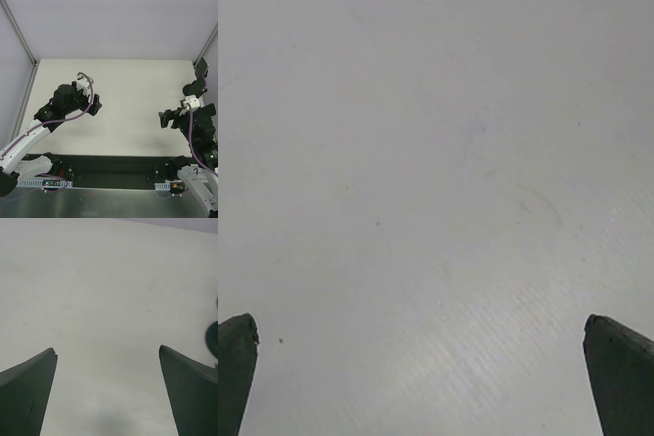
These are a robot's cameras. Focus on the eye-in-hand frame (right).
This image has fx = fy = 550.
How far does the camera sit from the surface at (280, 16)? Approximately 45.4 centimeters.
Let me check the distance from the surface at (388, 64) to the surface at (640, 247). Approximately 24.4 centimeters.
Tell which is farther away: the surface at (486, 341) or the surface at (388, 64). The surface at (388, 64).
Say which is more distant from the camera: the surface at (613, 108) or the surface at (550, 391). The surface at (613, 108).
